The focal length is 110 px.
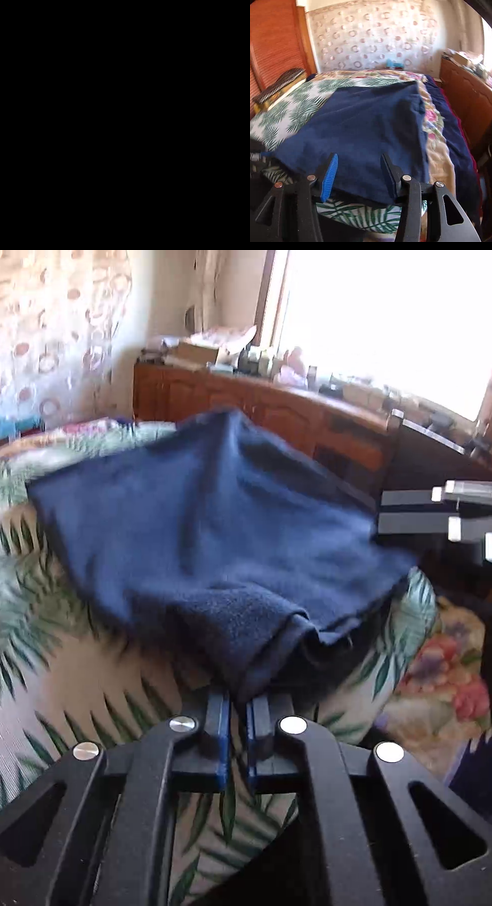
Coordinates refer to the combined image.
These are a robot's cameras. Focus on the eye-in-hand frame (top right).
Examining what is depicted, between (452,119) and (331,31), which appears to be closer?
(452,119)

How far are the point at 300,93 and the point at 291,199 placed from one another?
459 mm

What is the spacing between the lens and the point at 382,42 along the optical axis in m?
1.649

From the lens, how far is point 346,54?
1864mm

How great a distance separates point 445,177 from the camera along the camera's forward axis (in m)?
0.366

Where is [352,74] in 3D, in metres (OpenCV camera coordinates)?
(-0.217, -0.555, 1.286)

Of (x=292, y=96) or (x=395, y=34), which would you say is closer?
(x=292, y=96)

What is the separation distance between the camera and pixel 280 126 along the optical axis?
0.877 feet

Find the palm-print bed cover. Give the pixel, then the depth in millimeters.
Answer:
(304, 104), 337 millimeters

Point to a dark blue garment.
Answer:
(363, 126)

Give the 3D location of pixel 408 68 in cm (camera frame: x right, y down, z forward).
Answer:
(69.8, -93.8, 184.8)

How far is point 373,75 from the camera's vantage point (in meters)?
1.231

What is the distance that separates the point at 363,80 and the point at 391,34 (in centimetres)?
175.3

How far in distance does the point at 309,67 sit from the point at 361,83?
1261 mm

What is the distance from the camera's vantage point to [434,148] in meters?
0.499

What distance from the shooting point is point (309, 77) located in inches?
47.55

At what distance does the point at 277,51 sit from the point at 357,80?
3.326 feet

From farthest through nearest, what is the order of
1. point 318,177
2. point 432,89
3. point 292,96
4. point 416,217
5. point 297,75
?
point 432,89 > point 297,75 > point 292,96 > point 318,177 > point 416,217

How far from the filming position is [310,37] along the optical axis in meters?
1.604
